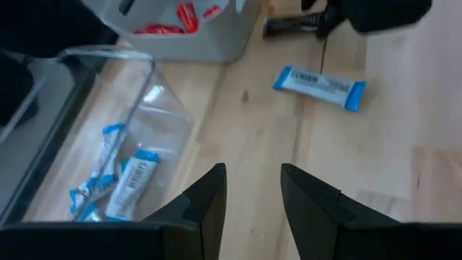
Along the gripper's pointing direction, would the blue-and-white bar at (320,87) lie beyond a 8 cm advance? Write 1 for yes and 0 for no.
1
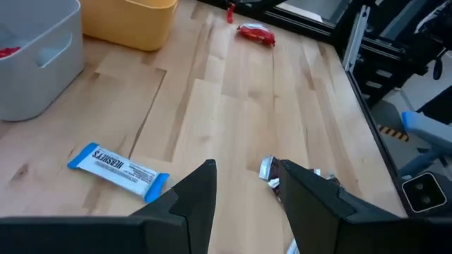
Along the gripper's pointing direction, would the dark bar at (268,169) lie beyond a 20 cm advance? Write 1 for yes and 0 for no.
0
